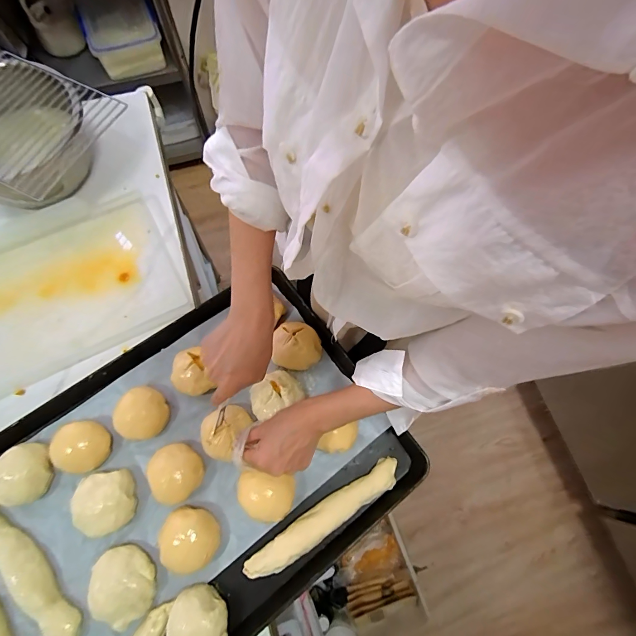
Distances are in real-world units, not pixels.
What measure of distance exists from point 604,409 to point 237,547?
3.814 feet

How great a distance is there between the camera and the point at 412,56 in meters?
0.133

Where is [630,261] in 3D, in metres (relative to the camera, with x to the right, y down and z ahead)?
(0.139, -0.025, 0.155)

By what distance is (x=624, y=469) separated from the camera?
3.247ft

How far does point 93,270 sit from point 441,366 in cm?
57.0

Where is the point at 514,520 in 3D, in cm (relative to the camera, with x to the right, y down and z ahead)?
(71.6, 73.6, 127.1)

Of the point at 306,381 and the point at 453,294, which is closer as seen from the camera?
the point at 453,294

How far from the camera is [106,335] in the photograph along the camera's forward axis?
0.543 metres

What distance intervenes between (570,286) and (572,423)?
1.250 metres

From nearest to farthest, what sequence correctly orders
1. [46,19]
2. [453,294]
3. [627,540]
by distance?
[453,294] < [627,540] < [46,19]

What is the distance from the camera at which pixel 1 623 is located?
424mm

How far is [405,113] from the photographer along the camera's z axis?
0.183 meters

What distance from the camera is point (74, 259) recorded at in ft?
1.946

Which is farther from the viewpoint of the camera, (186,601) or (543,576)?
(543,576)

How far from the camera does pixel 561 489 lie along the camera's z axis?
1.280 metres

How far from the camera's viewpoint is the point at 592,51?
0.340 ft

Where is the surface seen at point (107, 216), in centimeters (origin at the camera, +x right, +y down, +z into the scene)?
(-37.5, -18.0, 62.1)

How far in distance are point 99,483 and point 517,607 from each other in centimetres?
142.4

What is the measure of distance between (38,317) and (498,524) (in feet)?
4.920

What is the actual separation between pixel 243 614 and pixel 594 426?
1.154 metres

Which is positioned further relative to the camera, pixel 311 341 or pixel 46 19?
pixel 46 19

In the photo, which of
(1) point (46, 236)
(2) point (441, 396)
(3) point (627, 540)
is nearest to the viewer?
(2) point (441, 396)

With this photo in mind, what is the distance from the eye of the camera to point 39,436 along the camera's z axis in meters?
0.498
